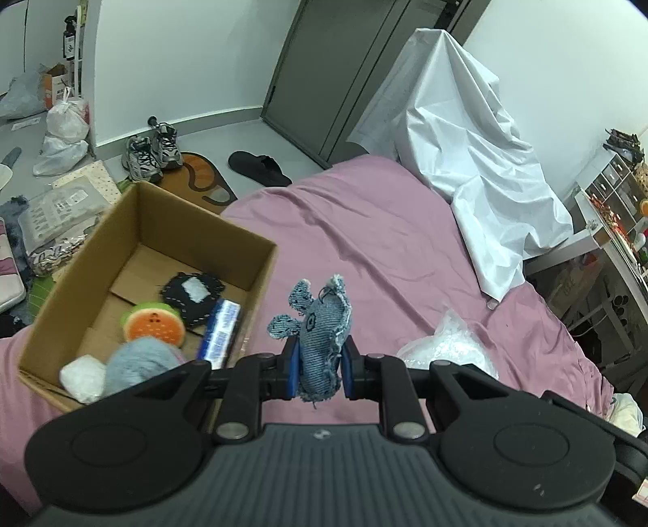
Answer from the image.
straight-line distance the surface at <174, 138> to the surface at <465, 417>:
47.4 inches
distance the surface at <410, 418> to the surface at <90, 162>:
50.4 inches
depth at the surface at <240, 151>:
44.3 inches
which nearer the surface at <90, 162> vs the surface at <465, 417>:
The surface at <465, 417>
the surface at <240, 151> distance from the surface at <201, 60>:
17.2 inches
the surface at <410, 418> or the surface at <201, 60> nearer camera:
The surface at <410, 418>
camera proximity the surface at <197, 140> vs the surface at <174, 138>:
The surface at <174, 138>
